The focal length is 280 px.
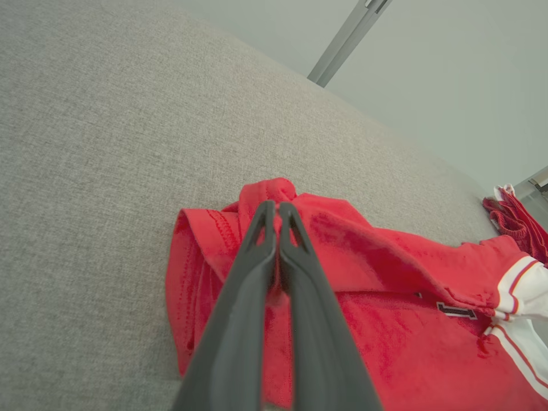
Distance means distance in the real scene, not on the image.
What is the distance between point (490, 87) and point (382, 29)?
389 millimetres

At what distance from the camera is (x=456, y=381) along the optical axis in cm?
20.9

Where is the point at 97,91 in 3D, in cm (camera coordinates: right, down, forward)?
(-11.7, -7.6, 17.6)

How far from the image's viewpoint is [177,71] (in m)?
0.23

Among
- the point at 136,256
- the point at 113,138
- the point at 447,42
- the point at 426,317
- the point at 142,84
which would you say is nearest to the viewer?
the point at 136,256

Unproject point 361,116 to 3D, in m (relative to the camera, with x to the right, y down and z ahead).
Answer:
(0.135, -0.138, 0.429)

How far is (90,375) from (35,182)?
93 millimetres

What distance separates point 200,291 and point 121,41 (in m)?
0.22

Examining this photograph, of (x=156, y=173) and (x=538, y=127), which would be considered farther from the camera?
(x=538, y=127)

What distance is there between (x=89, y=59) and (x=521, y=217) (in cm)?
58.6

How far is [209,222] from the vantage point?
5.49 inches

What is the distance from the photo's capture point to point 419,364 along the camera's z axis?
20.0 cm

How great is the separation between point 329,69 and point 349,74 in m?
0.06

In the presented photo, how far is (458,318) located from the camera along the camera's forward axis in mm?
241

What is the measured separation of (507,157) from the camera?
39.15 inches

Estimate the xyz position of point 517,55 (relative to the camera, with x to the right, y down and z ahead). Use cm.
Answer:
(64.9, -40.0, 71.7)

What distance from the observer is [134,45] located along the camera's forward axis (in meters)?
0.22

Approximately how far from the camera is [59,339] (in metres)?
0.11

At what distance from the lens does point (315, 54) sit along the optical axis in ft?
2.23

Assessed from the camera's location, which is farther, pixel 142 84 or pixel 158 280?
pixel 142 84

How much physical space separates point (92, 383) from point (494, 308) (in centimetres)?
30.7

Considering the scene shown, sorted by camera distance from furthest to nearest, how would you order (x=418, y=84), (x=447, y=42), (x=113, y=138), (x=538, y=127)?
(x=538, y=127), (x=418, y=84), (x=447, y=42), (x=113, y=138)

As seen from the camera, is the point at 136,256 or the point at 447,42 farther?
the point at 447,42
